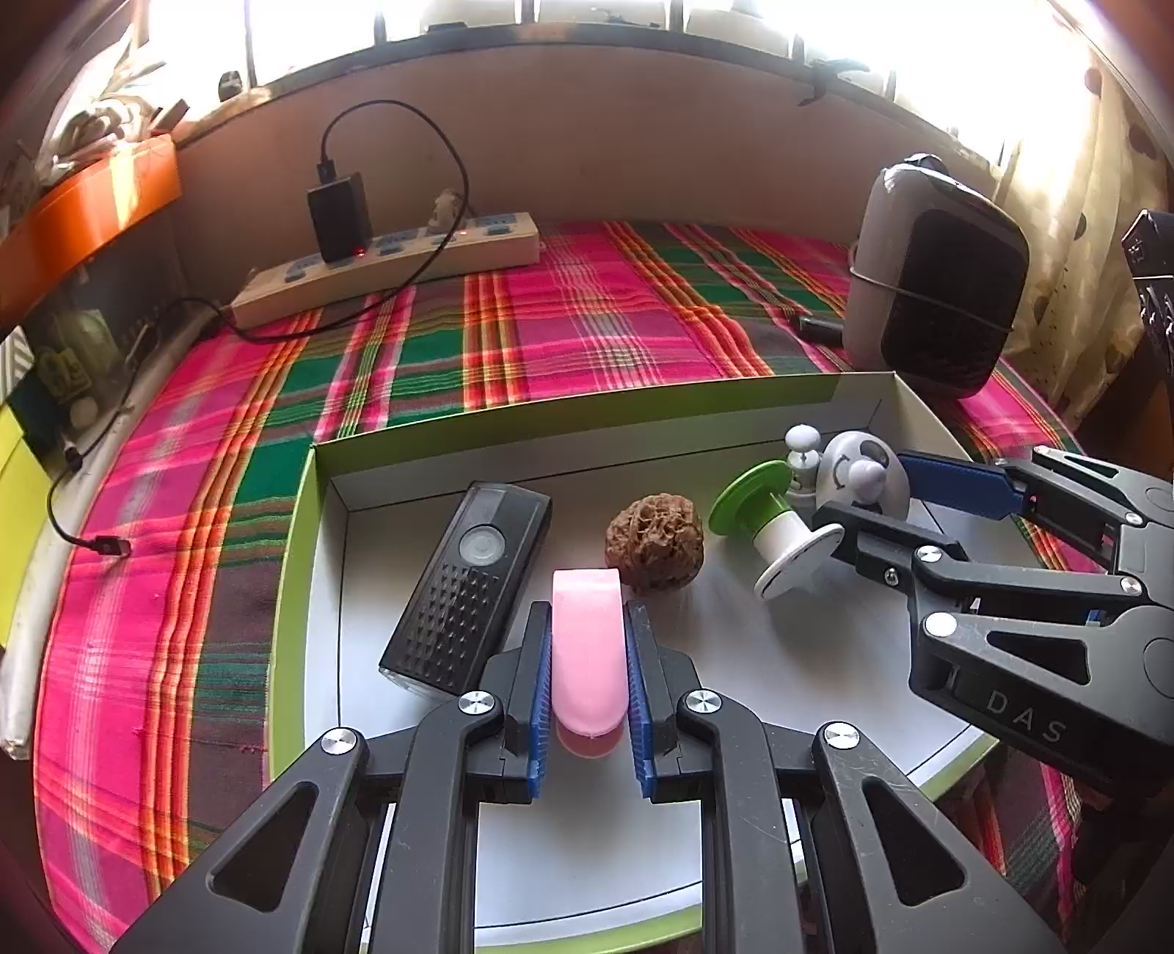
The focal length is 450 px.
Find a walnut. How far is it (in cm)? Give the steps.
Pixel: (654, 544)
Edge pixels: (605, 548), (702, 537)
Span in pixels = √((702 − 605)² + (548 − 537)²) = 98 px
Physical span ≈ 2.7 cm
Depth = focal length × physical span / span in pixels = 450 × 2.7 / 98 = 12.4 cm
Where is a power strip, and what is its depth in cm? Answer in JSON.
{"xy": [491, 243], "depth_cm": 28.1}
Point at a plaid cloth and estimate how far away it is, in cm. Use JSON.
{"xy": [711, 289], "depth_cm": 28.4}
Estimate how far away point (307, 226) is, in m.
0.318
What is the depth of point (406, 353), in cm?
22.3
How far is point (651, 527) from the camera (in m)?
0.121
